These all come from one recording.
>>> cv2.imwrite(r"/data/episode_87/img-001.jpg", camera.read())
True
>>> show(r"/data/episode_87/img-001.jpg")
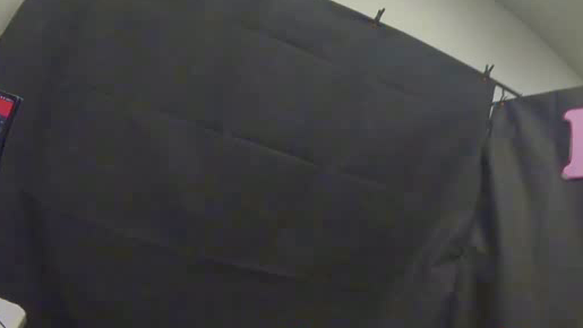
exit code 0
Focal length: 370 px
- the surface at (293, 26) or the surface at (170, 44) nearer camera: surface at (170, 44)
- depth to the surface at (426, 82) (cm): 134.3
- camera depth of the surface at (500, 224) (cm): 110.4
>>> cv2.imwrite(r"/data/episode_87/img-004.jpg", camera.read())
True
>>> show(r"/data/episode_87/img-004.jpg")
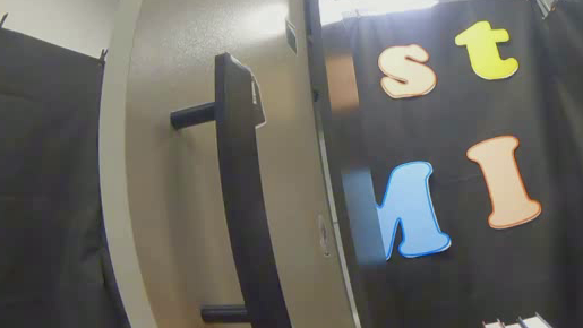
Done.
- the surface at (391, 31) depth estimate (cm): 131.2
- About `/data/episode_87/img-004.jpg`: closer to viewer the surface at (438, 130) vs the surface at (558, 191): surface at (558, 191)
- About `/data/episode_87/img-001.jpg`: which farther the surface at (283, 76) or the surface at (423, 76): surface at (423, 76)
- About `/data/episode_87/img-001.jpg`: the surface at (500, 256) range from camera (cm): 103.6
